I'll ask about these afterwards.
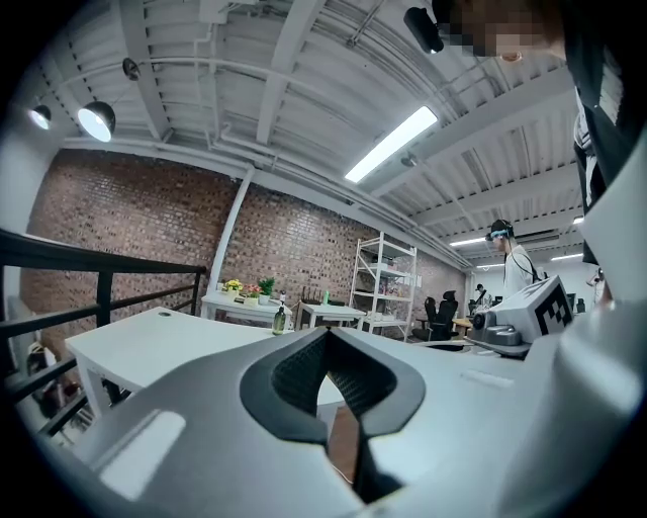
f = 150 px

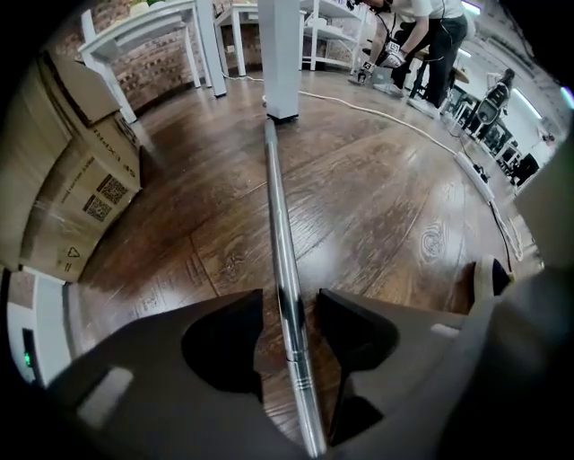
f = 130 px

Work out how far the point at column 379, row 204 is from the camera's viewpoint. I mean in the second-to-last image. 2.54 m
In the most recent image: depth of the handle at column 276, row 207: 0.15 m
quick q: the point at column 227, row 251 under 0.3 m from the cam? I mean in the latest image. yes
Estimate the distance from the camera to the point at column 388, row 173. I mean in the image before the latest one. 2.22 m
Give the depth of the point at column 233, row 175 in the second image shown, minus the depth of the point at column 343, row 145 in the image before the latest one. -1.64 m
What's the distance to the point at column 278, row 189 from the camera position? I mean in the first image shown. 2.10 m
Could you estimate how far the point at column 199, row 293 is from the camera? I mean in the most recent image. 0.11 m
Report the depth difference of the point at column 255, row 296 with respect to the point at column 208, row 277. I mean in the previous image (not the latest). -0.41 m
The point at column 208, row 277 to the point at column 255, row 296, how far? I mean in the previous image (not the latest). 0.93 m
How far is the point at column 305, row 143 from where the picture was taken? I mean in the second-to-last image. 1.87 m
